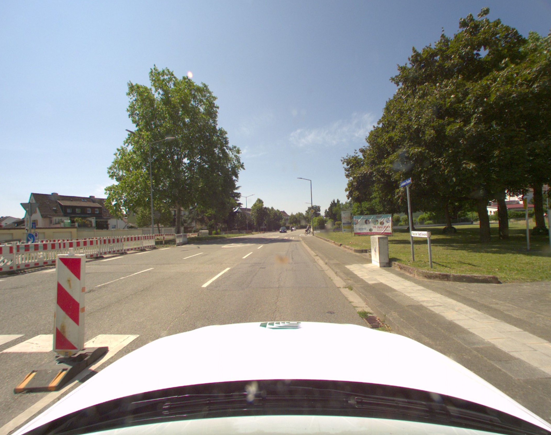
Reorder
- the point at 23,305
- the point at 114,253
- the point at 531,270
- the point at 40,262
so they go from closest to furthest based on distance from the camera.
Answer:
the point at 23,305
the point at 531,270
the point at 40,262
the point at 114,253

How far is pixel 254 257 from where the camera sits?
12.9 meters

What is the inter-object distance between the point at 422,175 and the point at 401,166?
67.0 inches

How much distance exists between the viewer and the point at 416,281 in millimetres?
5967

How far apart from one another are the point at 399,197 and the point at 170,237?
36639mm

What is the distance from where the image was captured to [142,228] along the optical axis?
53653mm

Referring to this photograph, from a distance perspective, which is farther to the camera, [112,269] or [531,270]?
[112,269]

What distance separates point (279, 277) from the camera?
294 inches

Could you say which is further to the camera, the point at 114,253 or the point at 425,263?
the point at 114,253

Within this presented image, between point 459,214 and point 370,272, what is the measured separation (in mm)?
63904

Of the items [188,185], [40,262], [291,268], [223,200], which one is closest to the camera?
[291,268]

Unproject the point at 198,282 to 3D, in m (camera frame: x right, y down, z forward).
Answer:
(-2.16, 1.80, 7.00)

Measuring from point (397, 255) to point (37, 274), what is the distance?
12761 millimetres

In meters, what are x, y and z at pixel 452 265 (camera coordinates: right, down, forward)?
(4.76, 1.29, 6.73)

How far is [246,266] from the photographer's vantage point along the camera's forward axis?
9.90 metres

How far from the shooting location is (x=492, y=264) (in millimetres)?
6727

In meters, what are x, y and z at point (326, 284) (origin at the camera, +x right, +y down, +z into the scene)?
(1.33, 1.74, 6.56)

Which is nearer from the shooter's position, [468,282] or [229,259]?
[468,282]

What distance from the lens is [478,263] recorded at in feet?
22.4

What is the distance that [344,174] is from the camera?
1710cm

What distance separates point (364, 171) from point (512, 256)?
7.85 m

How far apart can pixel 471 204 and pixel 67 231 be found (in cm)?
5068

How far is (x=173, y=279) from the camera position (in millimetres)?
7586
